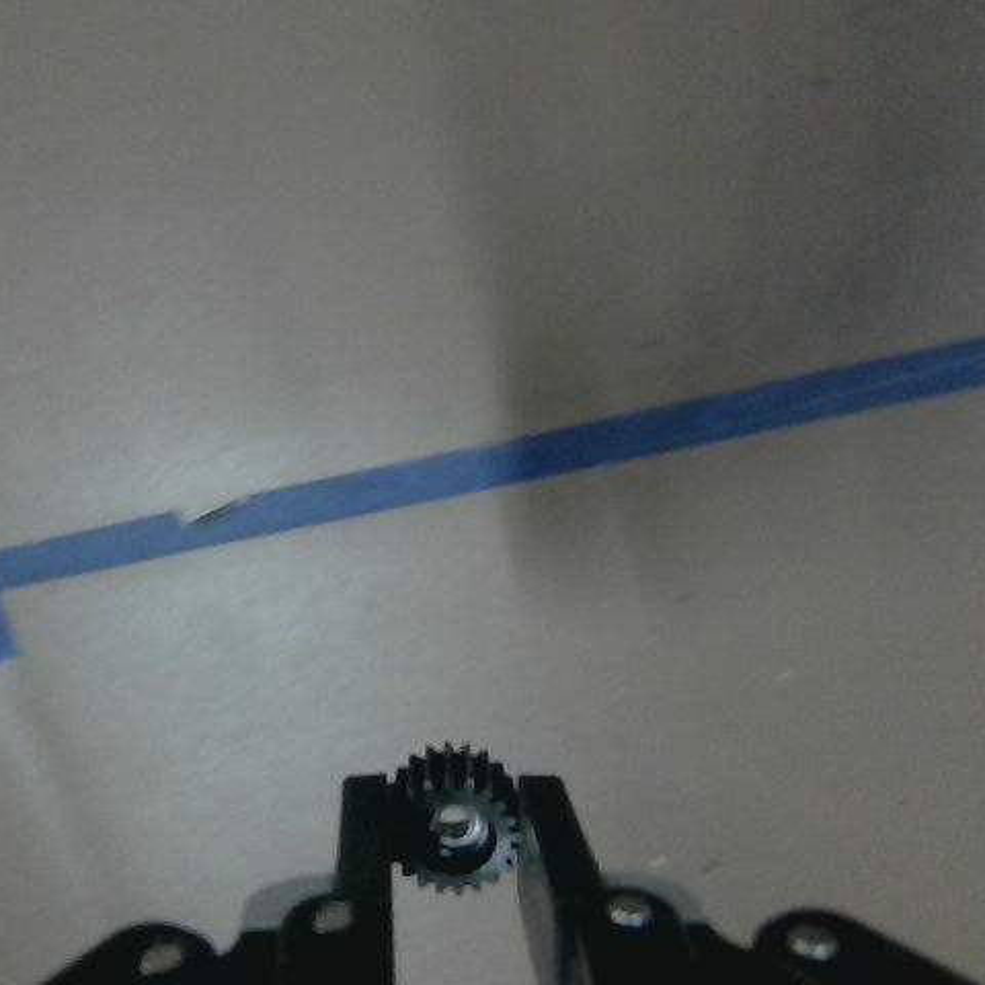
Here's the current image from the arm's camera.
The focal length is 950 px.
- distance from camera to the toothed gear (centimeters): 14
